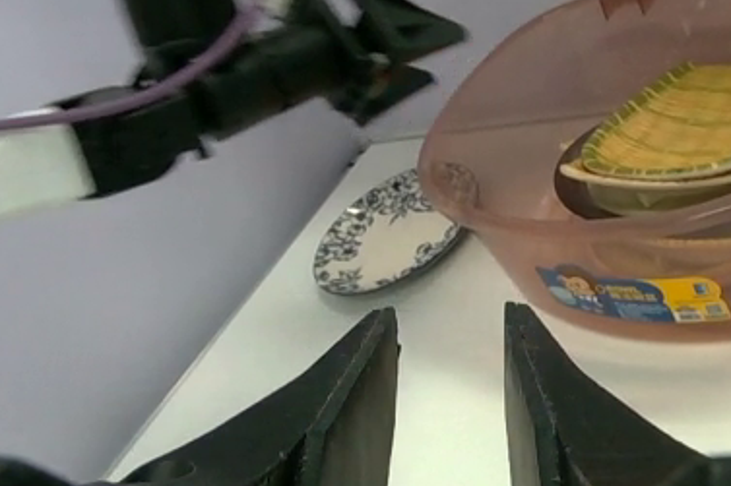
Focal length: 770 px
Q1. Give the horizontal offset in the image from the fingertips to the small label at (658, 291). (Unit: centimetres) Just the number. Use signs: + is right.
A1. 13.3

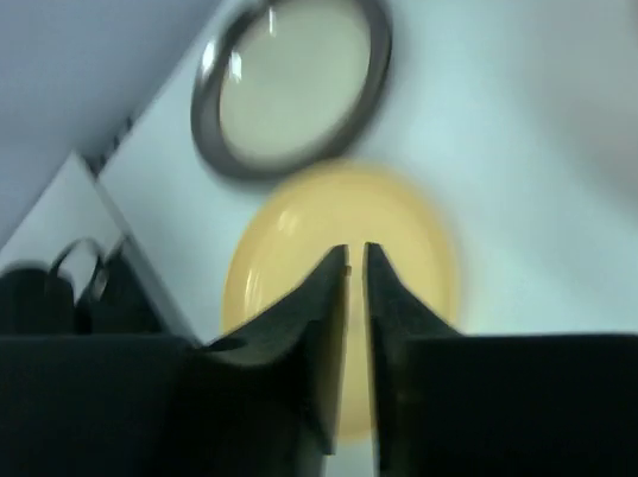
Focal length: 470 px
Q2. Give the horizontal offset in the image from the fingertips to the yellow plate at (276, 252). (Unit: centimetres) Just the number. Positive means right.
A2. -7.3

